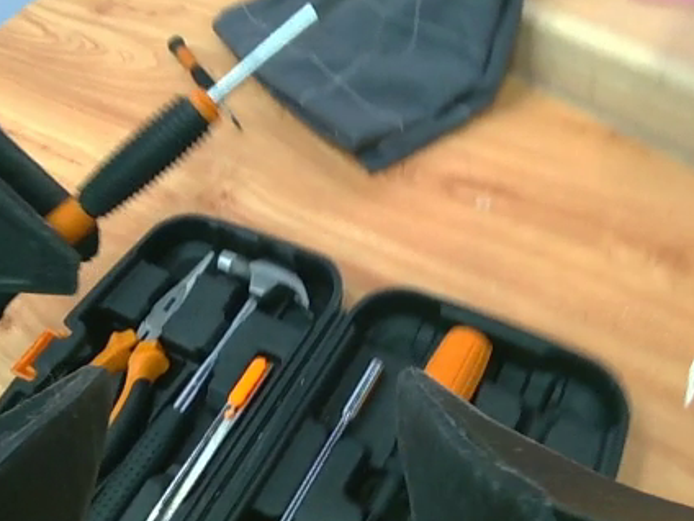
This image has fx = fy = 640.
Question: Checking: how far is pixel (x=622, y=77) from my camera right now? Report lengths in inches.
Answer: 16.3

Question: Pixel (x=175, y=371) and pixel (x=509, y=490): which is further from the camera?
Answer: pixel (x=175, y=371)

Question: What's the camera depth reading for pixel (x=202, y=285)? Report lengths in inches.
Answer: 14.8

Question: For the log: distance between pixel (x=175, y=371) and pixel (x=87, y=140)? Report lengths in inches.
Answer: 10.5

